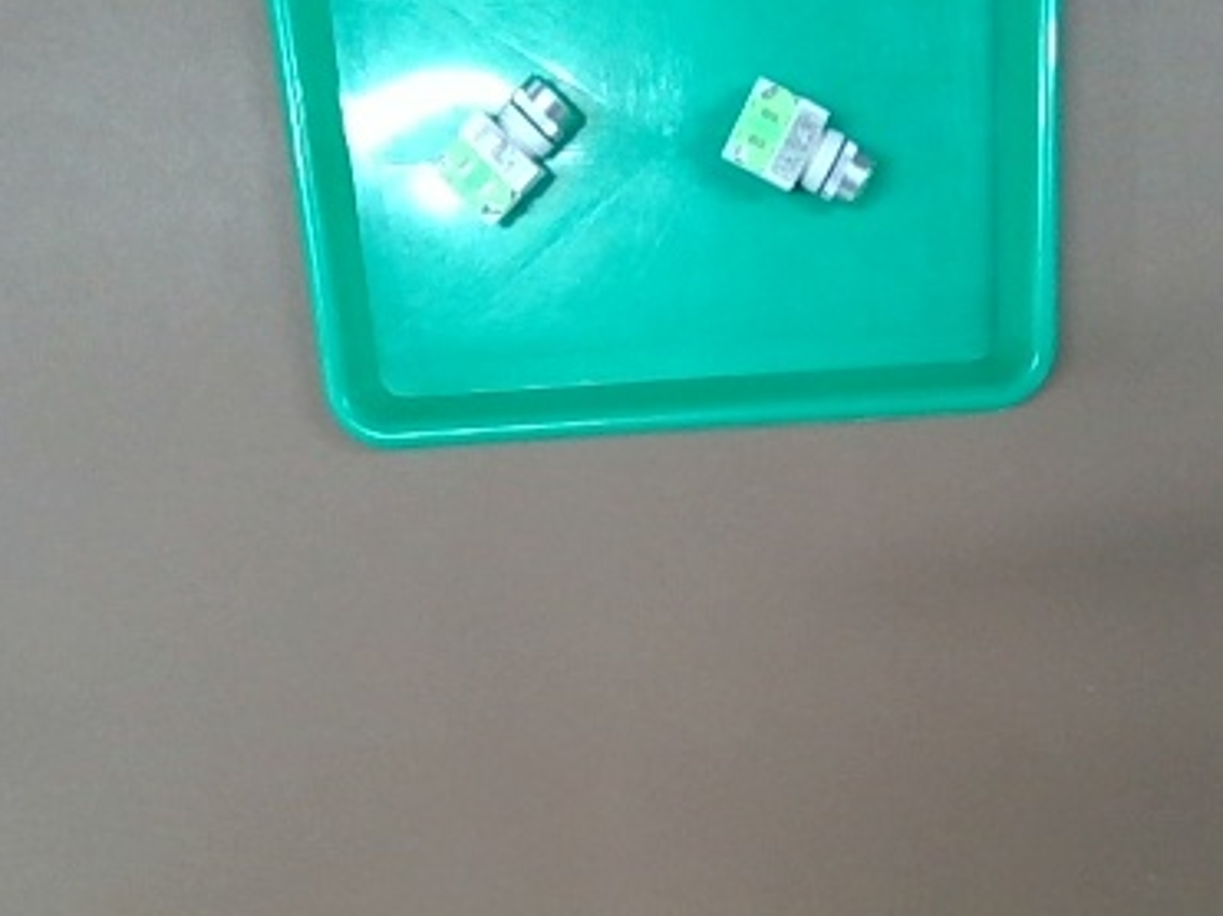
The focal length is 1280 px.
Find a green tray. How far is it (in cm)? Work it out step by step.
Pixel: (684, 413)
Endpoints: (291, 145), (1061, 99)
Size in pixels = sqrt((1061 - 291)^2 + (145 - 99)^2) = 771 px
Real size: about 33.9 cm
Distance from the camera = focal length * real size / size in pixels = 1280 * 33.9 / 771 = 56.3 cm
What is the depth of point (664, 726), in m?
0.666
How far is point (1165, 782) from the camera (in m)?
0.672
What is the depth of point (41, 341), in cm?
61.1
